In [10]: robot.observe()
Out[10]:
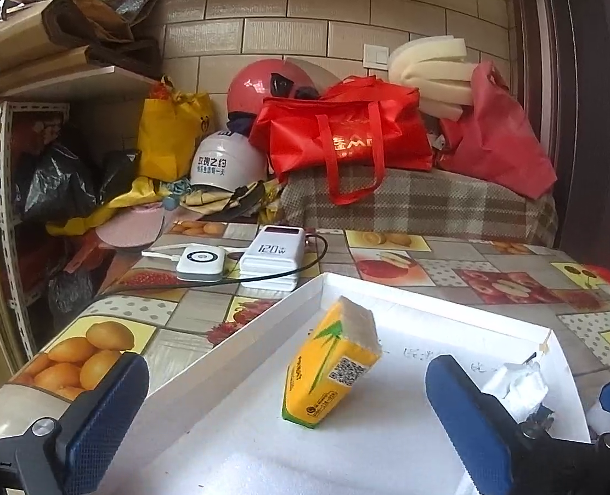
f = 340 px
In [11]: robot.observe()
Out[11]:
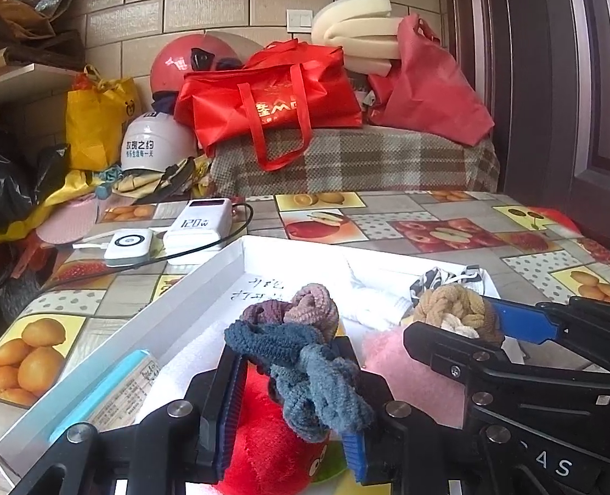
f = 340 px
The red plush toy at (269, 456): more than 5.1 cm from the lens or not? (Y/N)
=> Y
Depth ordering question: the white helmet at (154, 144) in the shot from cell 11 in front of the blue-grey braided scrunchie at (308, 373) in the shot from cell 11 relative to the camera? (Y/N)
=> N
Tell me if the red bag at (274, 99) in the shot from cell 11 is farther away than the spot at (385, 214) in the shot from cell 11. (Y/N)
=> Y
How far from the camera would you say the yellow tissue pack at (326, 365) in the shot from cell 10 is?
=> 17.7 cm
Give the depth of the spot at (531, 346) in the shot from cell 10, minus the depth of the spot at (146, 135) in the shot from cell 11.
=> -49.5 cm
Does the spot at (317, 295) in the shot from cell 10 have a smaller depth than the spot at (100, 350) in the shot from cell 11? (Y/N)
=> N
